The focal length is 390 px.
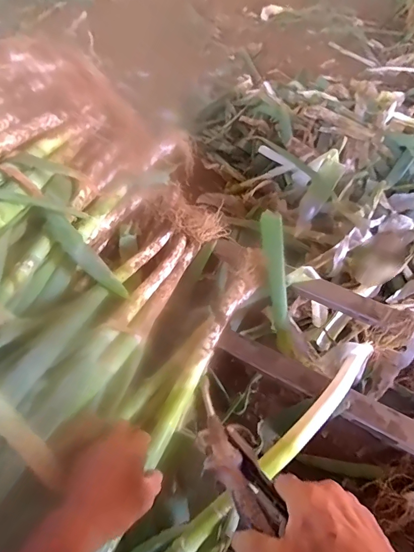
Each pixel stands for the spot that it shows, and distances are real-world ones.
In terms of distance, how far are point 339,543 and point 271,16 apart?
2188 millimetres

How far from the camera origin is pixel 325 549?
282mm

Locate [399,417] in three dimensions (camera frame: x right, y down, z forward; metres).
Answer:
(0.279, 0.205, 0.559)

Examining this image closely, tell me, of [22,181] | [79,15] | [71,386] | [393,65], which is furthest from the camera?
[79,15]

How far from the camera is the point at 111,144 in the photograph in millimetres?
702

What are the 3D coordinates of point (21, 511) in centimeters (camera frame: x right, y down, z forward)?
(-17.7, 22.4, 36.7)

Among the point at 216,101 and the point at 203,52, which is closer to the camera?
the point at 216,101

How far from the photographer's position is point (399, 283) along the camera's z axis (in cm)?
94.1

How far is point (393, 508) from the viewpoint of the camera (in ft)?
2.189

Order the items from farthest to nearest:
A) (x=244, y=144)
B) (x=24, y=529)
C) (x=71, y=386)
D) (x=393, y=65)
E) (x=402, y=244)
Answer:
(x=393, y=65) → (x=244, y=144) → (x=402, y=244) → (x=71, y=386) → (x=24, y=529)

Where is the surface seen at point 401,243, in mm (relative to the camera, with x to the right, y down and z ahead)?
(488, -80, 973)

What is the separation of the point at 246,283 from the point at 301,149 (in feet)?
2.036

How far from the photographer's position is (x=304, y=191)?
42.38 inches

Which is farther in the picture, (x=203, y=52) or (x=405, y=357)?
(x=203, y=52)

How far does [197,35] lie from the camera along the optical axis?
71.93 inches

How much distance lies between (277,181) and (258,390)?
59.6 cm

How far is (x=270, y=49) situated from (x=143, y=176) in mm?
1349

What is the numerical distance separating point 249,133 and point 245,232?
0.389 meters

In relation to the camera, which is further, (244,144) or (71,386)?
(244,144)

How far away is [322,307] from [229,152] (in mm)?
702

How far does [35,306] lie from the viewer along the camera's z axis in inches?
20.16

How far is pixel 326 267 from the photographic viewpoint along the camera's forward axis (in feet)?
3.118

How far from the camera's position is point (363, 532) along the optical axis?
0.295 meters
